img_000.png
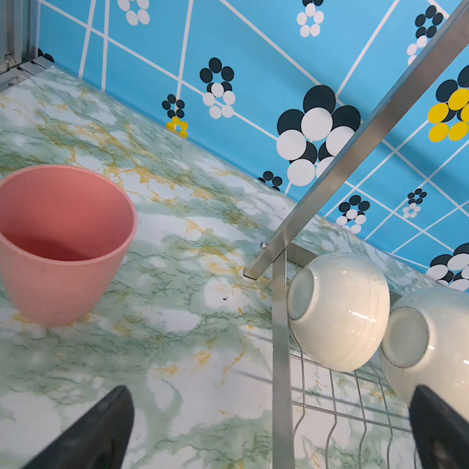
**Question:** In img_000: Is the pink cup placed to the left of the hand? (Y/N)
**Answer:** Y

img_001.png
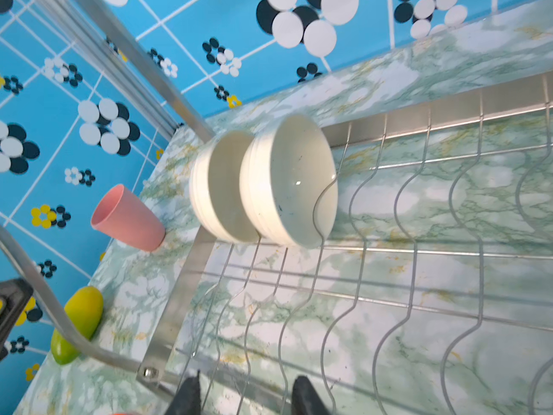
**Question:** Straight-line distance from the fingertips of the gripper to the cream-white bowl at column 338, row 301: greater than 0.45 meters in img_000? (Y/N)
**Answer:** N

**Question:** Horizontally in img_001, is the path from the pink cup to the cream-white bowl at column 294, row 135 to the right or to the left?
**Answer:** right

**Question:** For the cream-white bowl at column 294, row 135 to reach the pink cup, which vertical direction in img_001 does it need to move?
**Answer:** down

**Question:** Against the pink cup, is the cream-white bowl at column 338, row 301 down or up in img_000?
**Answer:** down

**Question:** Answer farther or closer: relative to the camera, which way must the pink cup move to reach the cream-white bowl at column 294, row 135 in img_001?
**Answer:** closer

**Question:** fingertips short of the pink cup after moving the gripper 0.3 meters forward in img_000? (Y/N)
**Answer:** N

